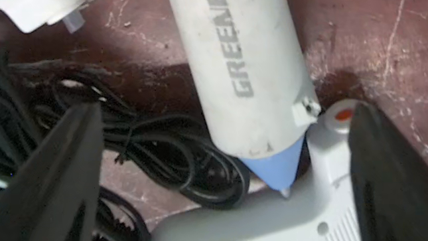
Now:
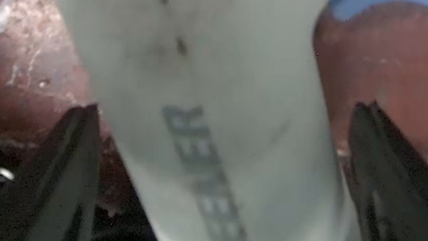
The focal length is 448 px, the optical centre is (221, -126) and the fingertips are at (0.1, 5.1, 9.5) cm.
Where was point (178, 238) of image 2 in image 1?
[208, 58]
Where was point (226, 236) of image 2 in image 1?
[231, 52]
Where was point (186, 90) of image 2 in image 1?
out of view
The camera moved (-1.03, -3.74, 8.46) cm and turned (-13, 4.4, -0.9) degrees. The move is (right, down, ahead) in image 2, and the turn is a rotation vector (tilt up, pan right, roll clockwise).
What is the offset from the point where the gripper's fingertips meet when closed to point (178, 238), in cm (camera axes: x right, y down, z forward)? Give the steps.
Match in image 1: (208, 58)
Lens distortion: small
With the camera's turn undone = (208, 58) rotated by (13, -4.4, 0.9) degrees = (173, -52)
Disparity in y = -52 - 238 = -290 px
Pixels from centre = -52 - (-126) = 74 px
Depth = (focal length · move down - pixels from centre · move ahead) / disparity = (448 · (-3.74) - 74 · 8.46) / (-290) = (-1675.52 - 626.04) / (-290) = -2301.56 / (-290) = 7.9 cm
Right of the camera ≈ -0.8 cm
Down from the camera ≈ 5.9 cm
From the fingertips = (right, down, depth) - fingertips = (-0.8, 5.9, 7.9) - (0.1, 5.1, 9.5) = (-0.9, 0.8, -1.6) cm
Is that point where the fingertips would close? yes
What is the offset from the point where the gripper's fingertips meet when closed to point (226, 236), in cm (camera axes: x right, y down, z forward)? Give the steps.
Match in image 1: (231, 52)
Lens distortion: small
With the camera's turn undone = (231, 52) rotated by (13, -4.4, 0.9) degrees = (195, -58)
Disparity in y = -58 - 236 = -294 px
Pixels from centre = -58 - (-126) = 68 px
Depth = (focal length · move down - pixels from centre · move ahead) / disparity = (448 · (-3.74) - 68 · 8.46) / (-294) = (-1675.52 - 575.28) / (-294) = -2250.8 / (-294) = 7.7 cm
Right of the camera ≈ 0.1 cm
Down from the camera ≈ 5.8 cm
From the fingertips = (right, down, depth) - fingertips = (0.1, 5.8, 7.7) - (0.1, 5.1, 9.5) = (0.0, 0.7, -1.8) cm
Is that point where the fingertips would close? yes
